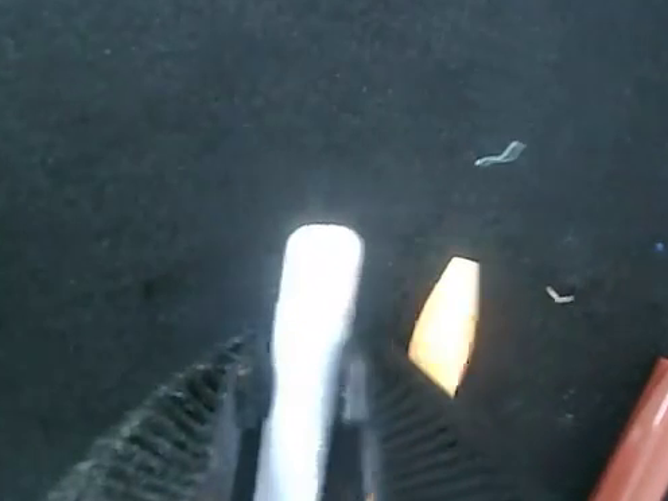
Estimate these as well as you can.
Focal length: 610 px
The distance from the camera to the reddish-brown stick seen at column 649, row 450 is 11.7 cm.
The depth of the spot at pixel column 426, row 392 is 11.1 cm.
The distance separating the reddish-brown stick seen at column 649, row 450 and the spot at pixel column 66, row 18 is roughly 14.0 cm.
